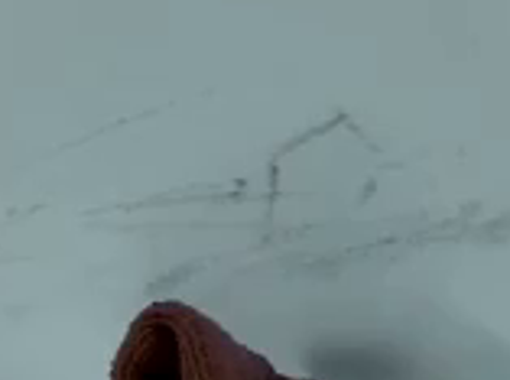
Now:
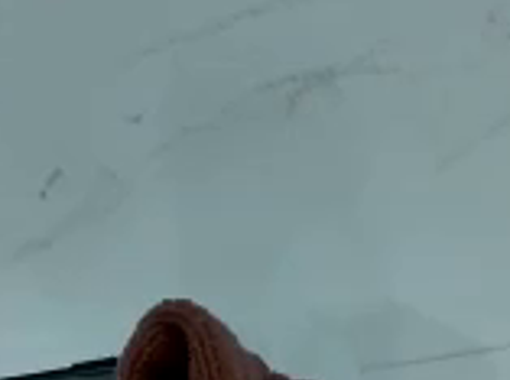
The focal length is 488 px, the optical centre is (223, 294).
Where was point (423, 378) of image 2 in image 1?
out of view
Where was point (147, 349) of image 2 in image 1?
on the gripper
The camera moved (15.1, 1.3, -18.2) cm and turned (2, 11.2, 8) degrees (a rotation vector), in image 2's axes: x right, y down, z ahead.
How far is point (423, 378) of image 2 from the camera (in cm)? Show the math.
In image 1: out of view, so can't triangulate
Depth ≈ 26.2 cm
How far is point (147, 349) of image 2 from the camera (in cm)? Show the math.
In image 1: it moves with the camera, so can't triangulate
Depth ≈ 10.6 cm
